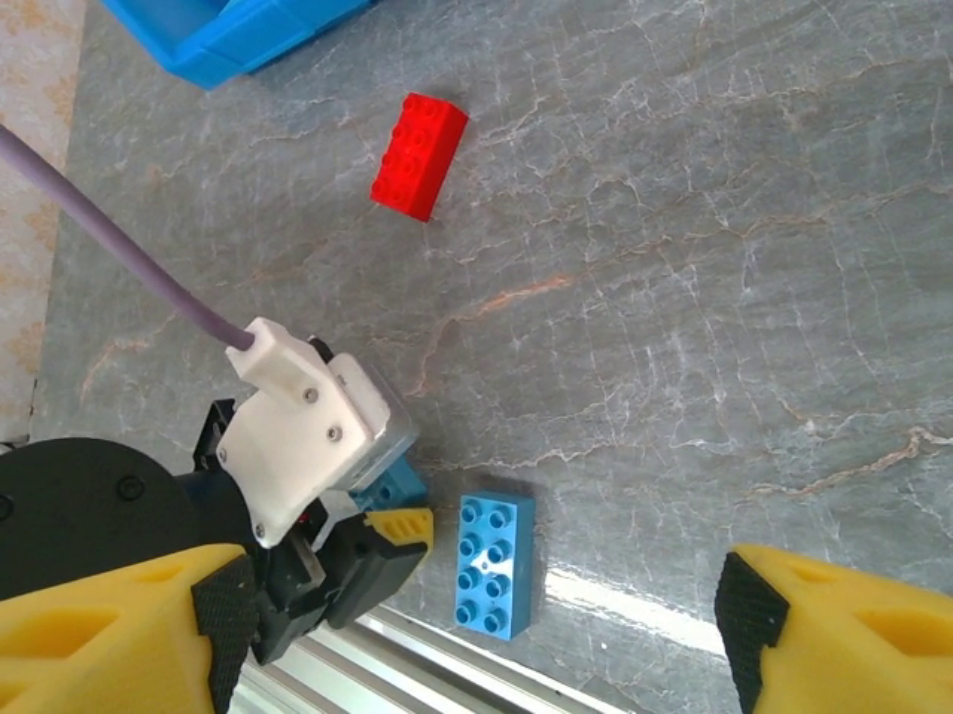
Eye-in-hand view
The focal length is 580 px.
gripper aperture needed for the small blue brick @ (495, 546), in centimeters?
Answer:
Approx. 3.6cm
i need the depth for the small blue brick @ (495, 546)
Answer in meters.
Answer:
Approx. 0.270m
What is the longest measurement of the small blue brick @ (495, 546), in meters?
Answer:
Approx. 0.065m
